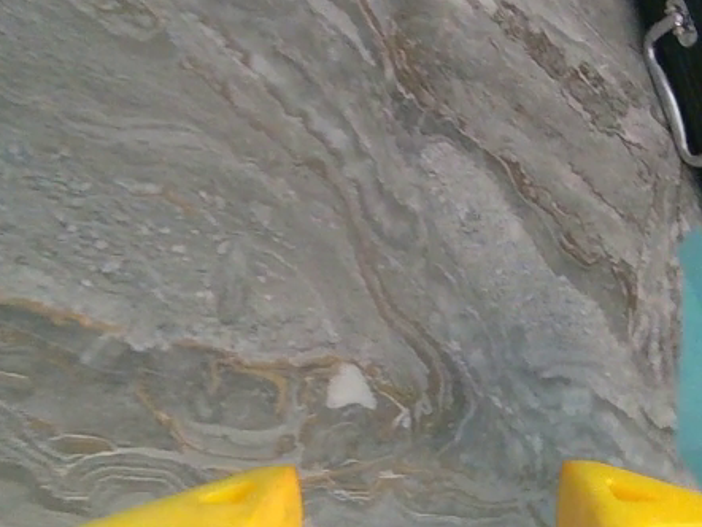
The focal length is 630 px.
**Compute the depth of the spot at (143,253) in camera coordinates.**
Approx. 217 mm.

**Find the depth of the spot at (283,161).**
Approx. 253 mm.

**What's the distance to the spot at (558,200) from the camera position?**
Approx. 338 mm.

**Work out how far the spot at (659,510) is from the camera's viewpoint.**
Approx. 70 mm.

